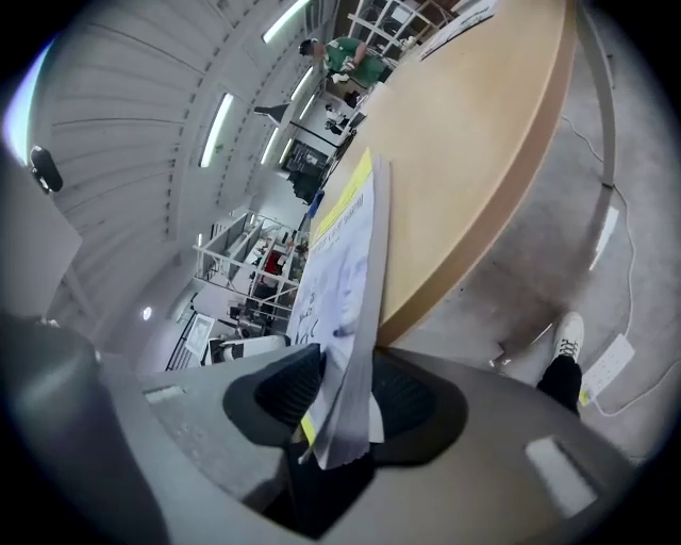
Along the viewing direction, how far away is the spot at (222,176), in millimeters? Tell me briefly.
Looking through the camera, the spot at (222,176) is about 3080 millimeters away.

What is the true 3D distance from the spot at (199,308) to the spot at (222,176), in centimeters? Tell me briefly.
The straight-line distance between the spot at (199,308) and the spot at (222,176) is 616.4 centimeters.

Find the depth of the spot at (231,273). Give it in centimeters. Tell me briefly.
The spot at (231,273) lies at roughly 229.8 centimeters from the camera.

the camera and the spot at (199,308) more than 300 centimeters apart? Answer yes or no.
Yes.

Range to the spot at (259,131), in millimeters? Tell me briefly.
Along the camera's viewing axis, the spot at (259,131) is 3443 millimeters out.

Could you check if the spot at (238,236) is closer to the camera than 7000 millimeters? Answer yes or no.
Yes.

